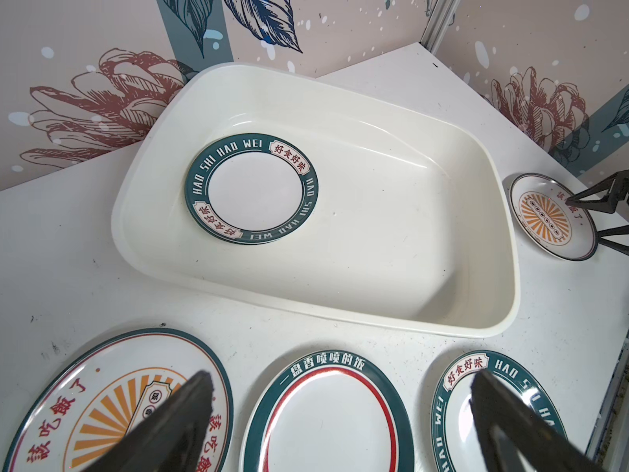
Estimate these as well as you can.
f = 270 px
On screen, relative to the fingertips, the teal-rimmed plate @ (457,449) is lower.
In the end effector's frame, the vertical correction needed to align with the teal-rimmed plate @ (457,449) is 26.7 cm down.
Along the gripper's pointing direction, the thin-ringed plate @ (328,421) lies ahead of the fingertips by 11.2 cm.
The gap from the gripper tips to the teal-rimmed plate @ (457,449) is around 31.9 cm.
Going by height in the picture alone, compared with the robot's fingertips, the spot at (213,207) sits higher.
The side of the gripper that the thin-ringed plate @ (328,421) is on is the left.
